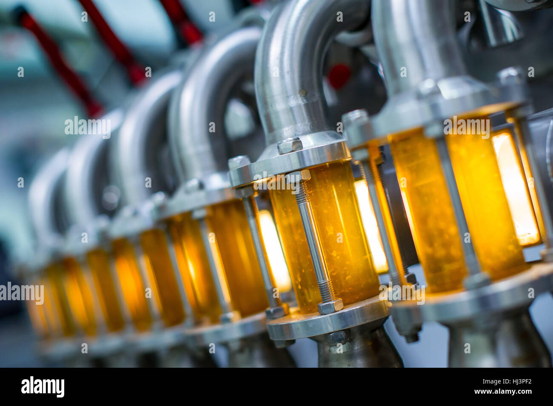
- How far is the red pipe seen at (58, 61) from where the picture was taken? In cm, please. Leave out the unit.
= 107.6
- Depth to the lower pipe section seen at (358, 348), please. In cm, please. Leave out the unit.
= 66.6
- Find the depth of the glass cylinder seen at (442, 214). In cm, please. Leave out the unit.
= 58.8
